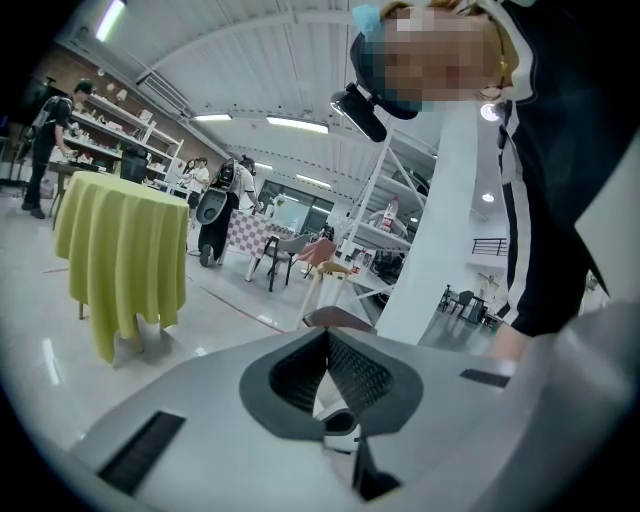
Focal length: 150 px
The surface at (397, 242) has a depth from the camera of 1.2 m.
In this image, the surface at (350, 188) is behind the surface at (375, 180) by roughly 3.6 m.
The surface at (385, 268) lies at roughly 4.2 m from the camera.
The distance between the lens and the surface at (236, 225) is 1.7 m.
